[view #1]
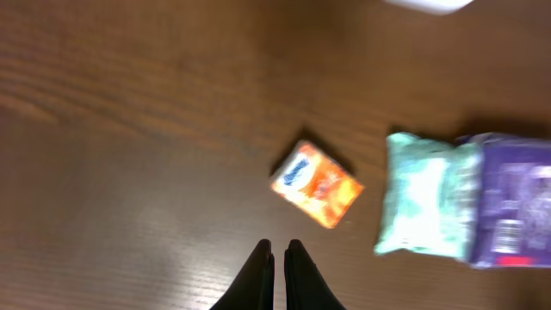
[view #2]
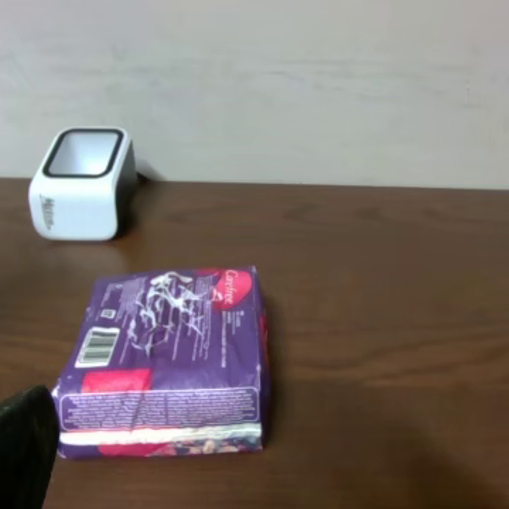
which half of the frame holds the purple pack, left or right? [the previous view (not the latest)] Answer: right
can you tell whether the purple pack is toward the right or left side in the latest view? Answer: left
